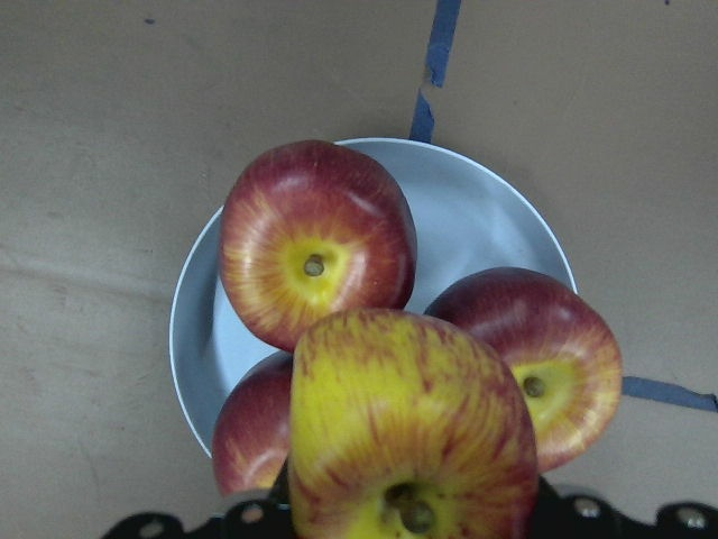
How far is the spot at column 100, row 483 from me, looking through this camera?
Approximately 265 millimetres.
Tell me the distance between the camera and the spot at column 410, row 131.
236 millimetres.
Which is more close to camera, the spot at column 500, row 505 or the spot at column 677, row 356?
That's the spot at column 500, row 505.
